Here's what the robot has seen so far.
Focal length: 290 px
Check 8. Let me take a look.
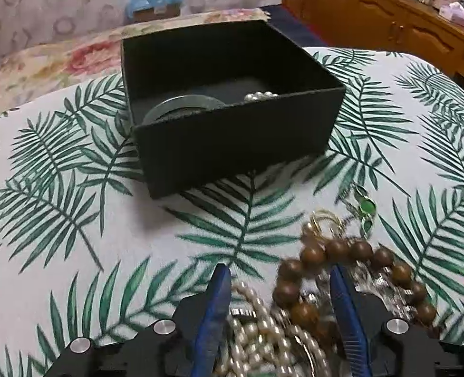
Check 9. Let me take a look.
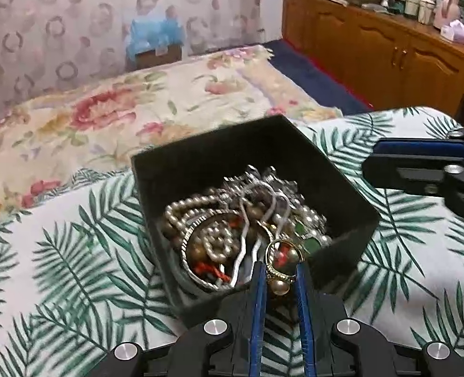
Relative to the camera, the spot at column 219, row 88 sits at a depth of 41.0 in.
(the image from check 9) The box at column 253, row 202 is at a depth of 8.4 in.
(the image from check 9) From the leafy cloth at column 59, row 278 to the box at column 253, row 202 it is 6.8 in.
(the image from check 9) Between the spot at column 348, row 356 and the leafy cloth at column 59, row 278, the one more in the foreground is the spot at column 348, row 356.
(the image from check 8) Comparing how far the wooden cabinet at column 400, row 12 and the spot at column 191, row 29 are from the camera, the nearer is the spot at column 191, row 29.
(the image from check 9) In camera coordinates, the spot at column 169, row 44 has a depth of 66.4 in.
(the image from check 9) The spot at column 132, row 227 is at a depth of 9.3 in.
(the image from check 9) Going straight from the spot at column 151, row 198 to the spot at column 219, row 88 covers 35.3 in.
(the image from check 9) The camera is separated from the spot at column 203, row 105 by 37.4 in.
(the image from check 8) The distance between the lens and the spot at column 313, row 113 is 6.7 in.
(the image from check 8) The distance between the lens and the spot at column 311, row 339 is 4.5 in.
